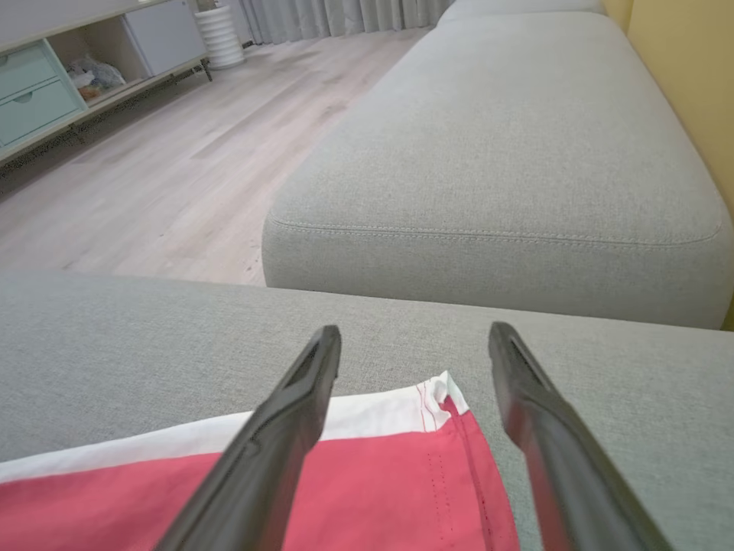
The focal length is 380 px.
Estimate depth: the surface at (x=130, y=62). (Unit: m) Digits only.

2.328

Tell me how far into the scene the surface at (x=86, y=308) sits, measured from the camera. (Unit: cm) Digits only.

35.6

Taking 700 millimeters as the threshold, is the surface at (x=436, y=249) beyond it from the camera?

no

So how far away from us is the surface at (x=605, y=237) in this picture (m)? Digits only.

0.350

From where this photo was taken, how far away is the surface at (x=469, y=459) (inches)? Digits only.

6.5

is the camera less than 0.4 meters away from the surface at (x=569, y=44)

no

